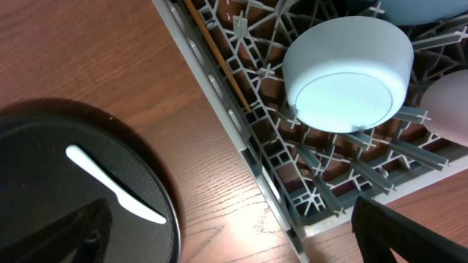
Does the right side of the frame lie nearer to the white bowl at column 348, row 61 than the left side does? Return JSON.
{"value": "yes"}
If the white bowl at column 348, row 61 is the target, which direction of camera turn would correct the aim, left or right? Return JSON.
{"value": "right"}
